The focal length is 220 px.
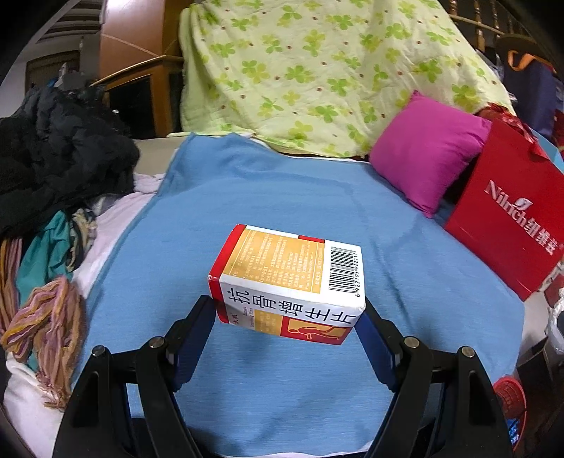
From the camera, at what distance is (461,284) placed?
1.046ft

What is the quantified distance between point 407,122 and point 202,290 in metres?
0.728

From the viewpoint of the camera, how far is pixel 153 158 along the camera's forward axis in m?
0.613

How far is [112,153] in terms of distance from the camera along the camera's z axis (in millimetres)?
371

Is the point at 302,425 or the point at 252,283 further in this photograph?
the point at 302,425

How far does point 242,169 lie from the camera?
60.1 centimetres

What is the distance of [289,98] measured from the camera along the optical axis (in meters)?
0.810

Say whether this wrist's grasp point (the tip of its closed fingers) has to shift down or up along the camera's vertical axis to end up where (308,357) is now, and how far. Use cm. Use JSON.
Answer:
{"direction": "down", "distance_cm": 10.6}

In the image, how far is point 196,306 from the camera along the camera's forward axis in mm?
100

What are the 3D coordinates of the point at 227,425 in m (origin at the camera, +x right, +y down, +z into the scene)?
(-0.059, 0.202, 0.170)

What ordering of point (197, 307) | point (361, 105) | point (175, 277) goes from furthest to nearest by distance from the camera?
1. point (361, 105)
2. point (175, 277)
3. point (197, 307)

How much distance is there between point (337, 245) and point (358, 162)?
2.518 ft

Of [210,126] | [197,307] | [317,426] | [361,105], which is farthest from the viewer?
[210,126]

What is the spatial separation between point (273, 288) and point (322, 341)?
0.169 ft

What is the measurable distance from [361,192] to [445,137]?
30.6 centimetres

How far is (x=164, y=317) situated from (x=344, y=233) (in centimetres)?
34.7

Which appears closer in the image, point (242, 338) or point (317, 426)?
point (317, 426)

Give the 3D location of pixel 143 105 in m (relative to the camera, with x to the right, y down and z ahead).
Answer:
(-0.617, -0.611, 0.677)

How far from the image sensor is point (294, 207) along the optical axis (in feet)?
1.544

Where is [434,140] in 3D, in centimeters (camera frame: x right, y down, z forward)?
(41.8, -27.9, 43.5)

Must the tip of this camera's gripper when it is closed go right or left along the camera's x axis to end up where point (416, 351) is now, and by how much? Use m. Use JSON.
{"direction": "right", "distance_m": 0.053}

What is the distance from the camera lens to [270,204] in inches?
18.84

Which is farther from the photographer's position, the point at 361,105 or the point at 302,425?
the point at 361,105

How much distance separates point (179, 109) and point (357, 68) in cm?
88.4

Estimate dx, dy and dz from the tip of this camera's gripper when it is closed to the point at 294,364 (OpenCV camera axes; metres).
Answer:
(0.016, 0.112, 0.101)

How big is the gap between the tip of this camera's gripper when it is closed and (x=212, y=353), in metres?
0.170

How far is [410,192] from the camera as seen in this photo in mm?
518
